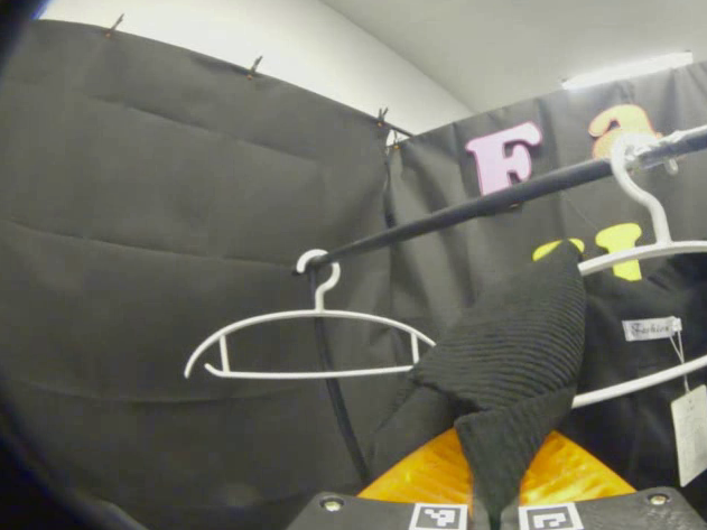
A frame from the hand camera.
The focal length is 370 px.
[INFO] the sweater near <512, 356> depth value: 11.4 cm
[INFO] paper tag (x, y): <692, 433>
